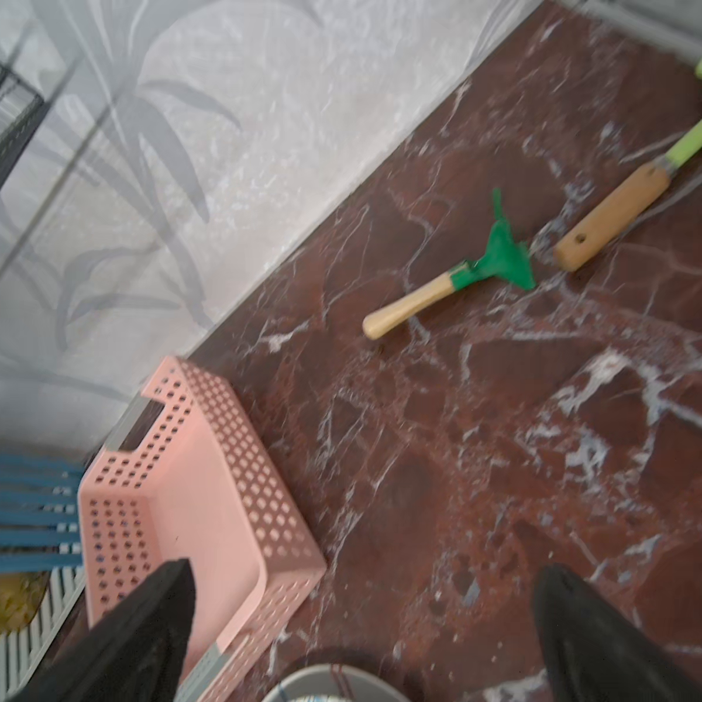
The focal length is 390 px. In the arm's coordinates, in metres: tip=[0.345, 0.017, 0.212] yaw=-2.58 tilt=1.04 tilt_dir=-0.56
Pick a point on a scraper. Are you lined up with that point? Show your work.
Scraper: pixel (609, 212)
Where the gripper would land if lowered vertically: (567, 560)
Error right in the image: about 0.071 m
Error up in the image: about 0.205 m
Image right, in the arm's axes = (cos(yaw), sin(yaw)) = (cos(-2.58), sin(-2.58)) = (-0.846, -0.533)
Image up, in the arm's axes = (-sin(yaw), cos(yaw)) = (0.533, -0.846)
Move = error right * image right + error up * image up = 0.071 * (-0.846, -0.533) + 0.205 * (0.533, -0.846) = (0.049, -0.211) m
Goal = tip + move = (0.345, 0.017) + (0.049, -0.211) = (0.394, -0.194) m
Length of the move = sqrt(0.049^2 + (-0.211)^2) = 0.217 m
Lined up (within 0.02 m)? 0.217 >= 0.02, so no
